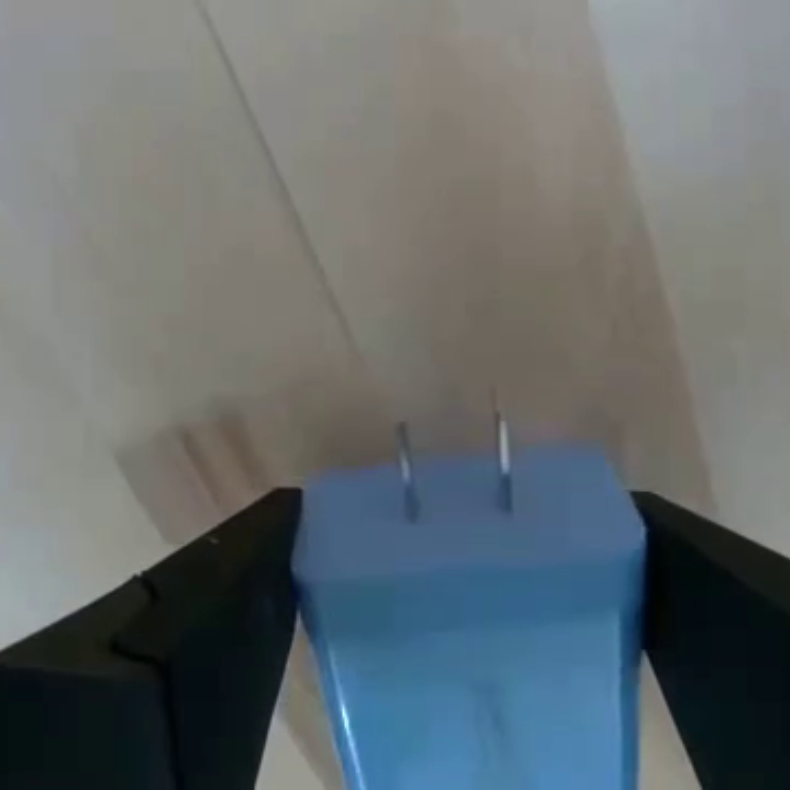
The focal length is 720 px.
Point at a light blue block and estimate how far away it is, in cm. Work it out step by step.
Position in the image: (470, 604)
Endpoints: (303, 617), (639, 617)
Size in pixels = 639 - 303 = 336 px
Physical size: about 4.1 cm
Depth = focal length * physical size / size in pixels = 720 * 4.1 / 336 = 8.8 cm
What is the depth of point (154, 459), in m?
0.114
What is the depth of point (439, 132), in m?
0.093
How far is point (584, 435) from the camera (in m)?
0.111
